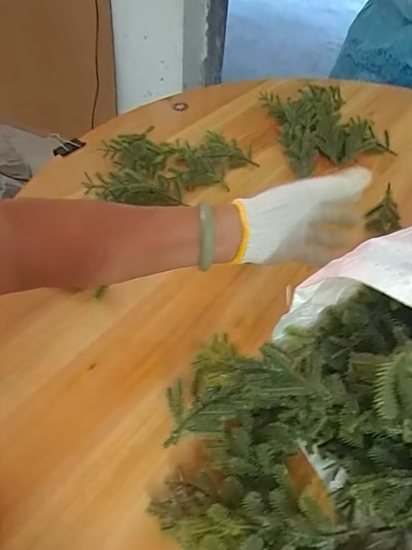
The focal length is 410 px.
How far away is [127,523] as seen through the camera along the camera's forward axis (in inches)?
13.76

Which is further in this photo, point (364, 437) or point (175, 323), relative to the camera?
point (175, 323)

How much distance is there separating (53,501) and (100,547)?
0.056 metres

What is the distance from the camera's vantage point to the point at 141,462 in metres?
0.382

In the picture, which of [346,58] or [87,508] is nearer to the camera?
[87,508]

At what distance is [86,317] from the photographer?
0.480 metres

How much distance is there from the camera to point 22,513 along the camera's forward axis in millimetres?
348

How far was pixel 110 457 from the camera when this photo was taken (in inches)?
15.04

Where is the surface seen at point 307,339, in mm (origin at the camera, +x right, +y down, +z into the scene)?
(87, 55, 347)

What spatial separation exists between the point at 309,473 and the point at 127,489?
170 millimetres

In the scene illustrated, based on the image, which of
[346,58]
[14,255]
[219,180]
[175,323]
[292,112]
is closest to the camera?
[14,255]

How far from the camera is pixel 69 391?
0.421 meters

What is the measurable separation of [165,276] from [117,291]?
64 mm

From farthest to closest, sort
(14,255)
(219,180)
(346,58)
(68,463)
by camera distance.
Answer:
(346,58), (219,180), (68,463), (14,255)

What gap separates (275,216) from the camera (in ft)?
1.264

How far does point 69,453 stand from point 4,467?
0.191 feet

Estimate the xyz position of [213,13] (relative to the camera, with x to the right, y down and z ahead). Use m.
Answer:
(0.028, -1.035, 1.609)

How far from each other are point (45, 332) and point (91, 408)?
0.109 m

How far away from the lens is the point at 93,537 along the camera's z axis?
34.1 centimetres

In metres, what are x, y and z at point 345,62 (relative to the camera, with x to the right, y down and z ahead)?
(0.390, -0.591, 1.132)

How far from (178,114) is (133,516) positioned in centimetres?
71.3

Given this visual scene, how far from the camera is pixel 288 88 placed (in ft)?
2.904
